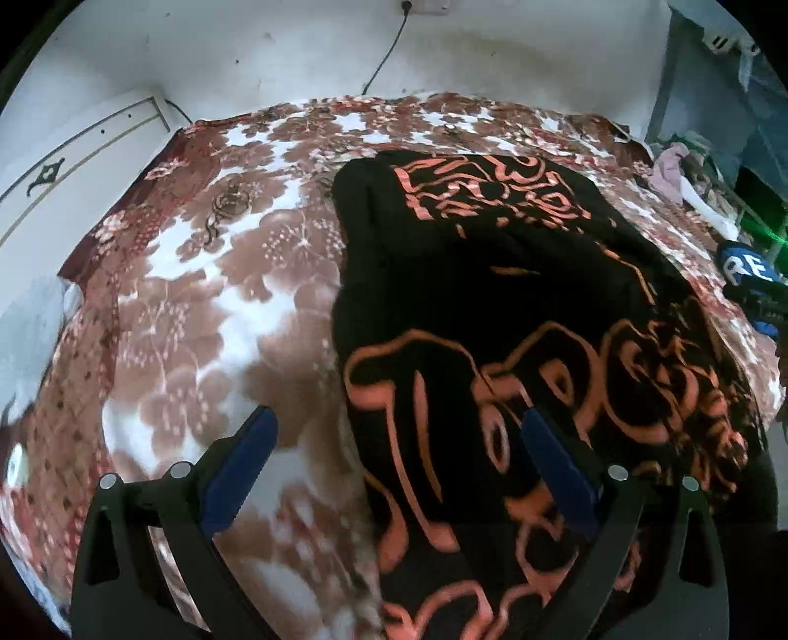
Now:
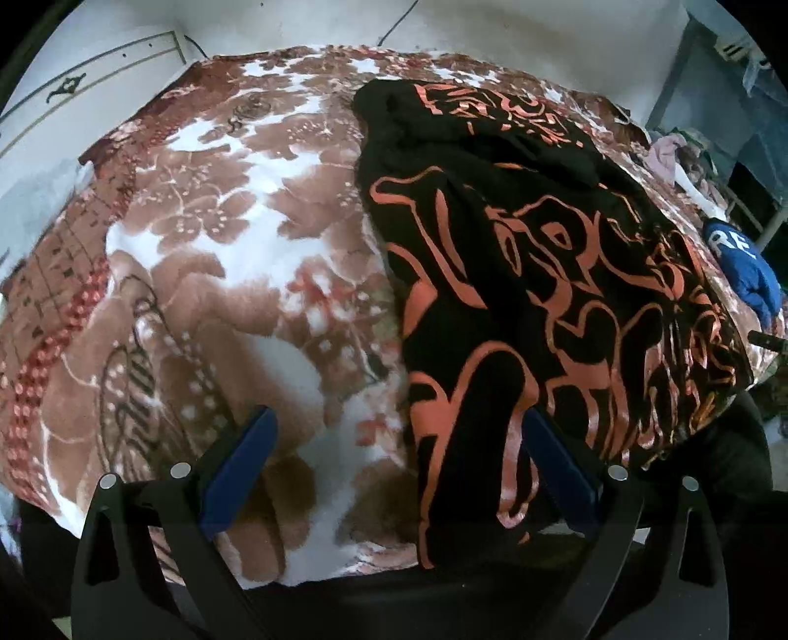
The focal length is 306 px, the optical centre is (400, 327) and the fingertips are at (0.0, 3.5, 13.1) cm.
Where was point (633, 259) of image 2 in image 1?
[640, 402]
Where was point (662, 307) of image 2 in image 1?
[661, 462]
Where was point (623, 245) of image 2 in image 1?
[632, 384]
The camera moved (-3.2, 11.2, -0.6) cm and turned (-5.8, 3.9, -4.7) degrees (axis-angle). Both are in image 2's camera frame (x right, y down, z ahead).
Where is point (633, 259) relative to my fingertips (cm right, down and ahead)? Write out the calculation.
Match in image 1: (640, 402)
Lens distortion: too large to triangulate
Estimated depth ≈ 20.2 cm
Right of the camera ≈ 20.1 cm
Down from the camera ≈ -5.9 cm
Offset = (right, down, depth) − fingertips = (20.1, -5.9, 20.2) − (0.0, 3.5, 13.1) = (20.1, -9.4, 7.1) cm
Between the fingers? no
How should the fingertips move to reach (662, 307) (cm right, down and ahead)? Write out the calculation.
Match in image 1: (661, 462)
Lens distortion: too large to triangulate
Estimated depth ≈ 17.1 cm
Right of the camera ≈ 20.3 cm
Down from the camera ≈ -1.6 cm
Offset = (right, down, depth) − fingertips = (20.3, -1.6, 17.1) − (0.0, 3.5, 13.1) = (20.3, -5.1, 4.0) cm
Between the fingers? no
